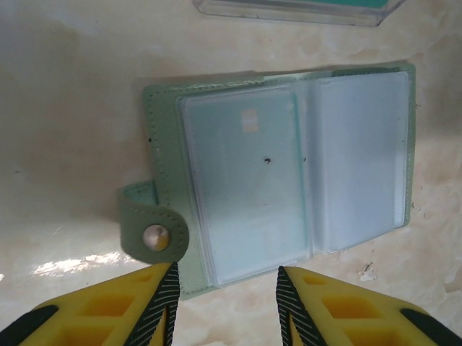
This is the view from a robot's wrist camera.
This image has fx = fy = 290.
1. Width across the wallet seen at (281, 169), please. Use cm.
Maybe 10.1 cm.
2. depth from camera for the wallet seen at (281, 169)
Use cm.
I'd estimate 14.4 cm.
